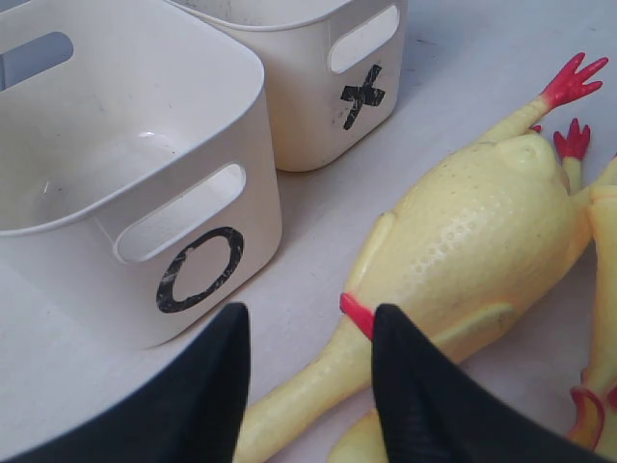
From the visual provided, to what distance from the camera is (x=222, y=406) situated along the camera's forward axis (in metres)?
0.089

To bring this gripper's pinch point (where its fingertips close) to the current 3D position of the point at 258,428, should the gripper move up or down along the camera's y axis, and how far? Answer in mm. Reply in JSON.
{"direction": "down", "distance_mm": 73}

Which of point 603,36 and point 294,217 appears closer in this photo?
point 294,217

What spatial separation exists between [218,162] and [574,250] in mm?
188

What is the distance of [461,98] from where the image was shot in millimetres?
466

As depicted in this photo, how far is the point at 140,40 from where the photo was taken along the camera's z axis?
0.394 metres

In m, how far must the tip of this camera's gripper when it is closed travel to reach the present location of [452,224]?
0.123

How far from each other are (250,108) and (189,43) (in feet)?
0.418

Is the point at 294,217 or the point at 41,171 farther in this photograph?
the point at 41,171

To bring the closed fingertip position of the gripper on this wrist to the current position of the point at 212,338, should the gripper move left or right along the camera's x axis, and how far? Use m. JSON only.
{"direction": "left", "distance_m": 0.021}

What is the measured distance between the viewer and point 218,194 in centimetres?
40.8

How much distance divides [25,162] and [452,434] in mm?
444

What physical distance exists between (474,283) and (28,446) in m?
0.275

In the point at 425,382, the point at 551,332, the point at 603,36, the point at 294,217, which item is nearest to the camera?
the point at 425,382

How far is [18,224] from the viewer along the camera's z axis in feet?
1.318

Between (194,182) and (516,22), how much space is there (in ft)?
1.531

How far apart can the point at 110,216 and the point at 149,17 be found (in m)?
0.212

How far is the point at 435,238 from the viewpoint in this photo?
223mm

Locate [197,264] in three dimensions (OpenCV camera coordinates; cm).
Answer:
(-6.7, 3.3, 28.8)

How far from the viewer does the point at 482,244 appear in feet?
0.704

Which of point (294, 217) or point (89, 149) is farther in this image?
point (89, 149)

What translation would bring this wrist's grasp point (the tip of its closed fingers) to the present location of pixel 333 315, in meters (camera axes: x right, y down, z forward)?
(0.016, 0.040, 0.204)

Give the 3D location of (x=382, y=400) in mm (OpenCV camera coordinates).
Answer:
(17, 42, 105)

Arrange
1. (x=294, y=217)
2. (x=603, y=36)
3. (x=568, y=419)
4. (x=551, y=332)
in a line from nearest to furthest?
(x=568, y=419) < (x=551, y=332) < (x=294, y=217) < (x=603, y=36)

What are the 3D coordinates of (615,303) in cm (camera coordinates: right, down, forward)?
(14.7, 4.4, 22.9)

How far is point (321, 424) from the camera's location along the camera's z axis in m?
0.278

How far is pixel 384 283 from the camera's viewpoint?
23.0 cm
